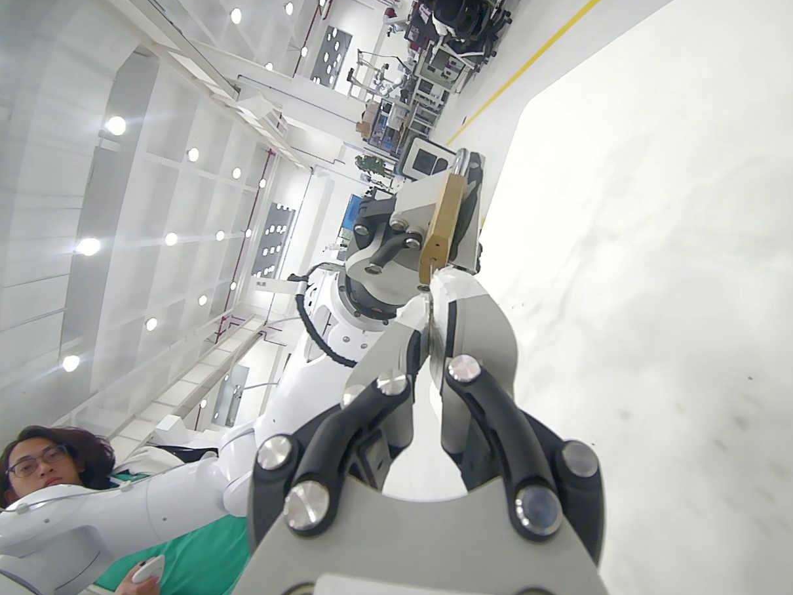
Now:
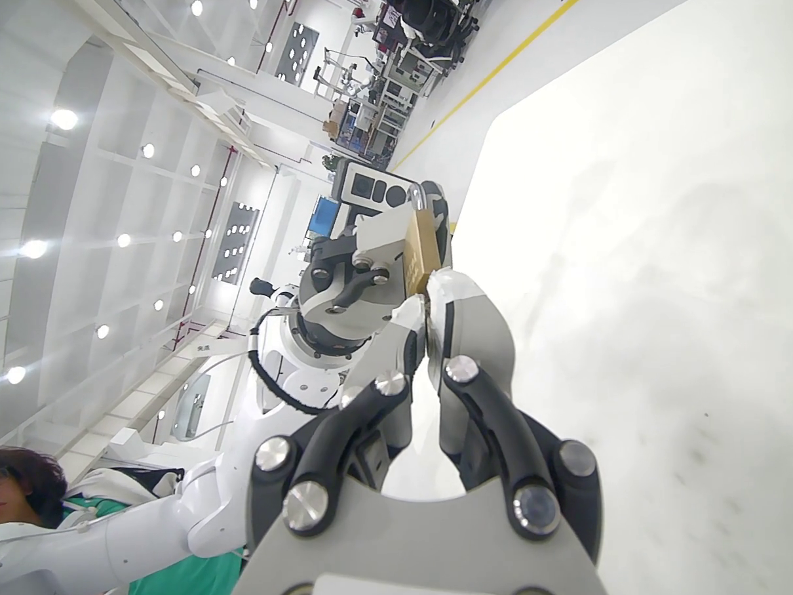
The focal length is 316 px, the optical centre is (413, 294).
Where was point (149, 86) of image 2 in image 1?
[193, 93]
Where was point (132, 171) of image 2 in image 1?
[178, 174]
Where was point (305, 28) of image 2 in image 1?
[338, 31]
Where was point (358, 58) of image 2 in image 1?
[390, 57]
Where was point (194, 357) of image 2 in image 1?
[234, 349]
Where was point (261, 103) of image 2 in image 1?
[297, 106]
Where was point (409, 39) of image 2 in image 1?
[441, 35]
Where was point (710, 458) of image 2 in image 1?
[753, 422]
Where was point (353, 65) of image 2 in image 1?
[385, 65]
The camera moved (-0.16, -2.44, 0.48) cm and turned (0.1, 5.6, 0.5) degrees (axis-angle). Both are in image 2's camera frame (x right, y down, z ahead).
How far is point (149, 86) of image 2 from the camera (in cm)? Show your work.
Match in image 1: (193, 93)
Lens distortion: too large to triangulate
Depth ~ 458.2 cm
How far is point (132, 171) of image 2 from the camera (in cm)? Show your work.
Match in image 1: (178, 174)
Lens distortion: too large to triangulate
Depth ~ 479.4 cm
